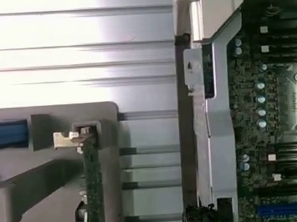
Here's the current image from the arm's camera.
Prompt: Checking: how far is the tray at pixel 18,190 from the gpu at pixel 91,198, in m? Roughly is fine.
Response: 0.07 metres

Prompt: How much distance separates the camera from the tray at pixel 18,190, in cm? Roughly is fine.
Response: 26 centimetres

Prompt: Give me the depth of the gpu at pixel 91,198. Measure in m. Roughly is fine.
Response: 0.31 metres

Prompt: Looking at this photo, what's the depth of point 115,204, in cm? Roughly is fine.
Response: 38 centimetres

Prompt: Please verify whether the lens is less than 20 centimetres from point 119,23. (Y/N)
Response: N

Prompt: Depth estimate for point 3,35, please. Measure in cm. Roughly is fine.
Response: 39 centimetres

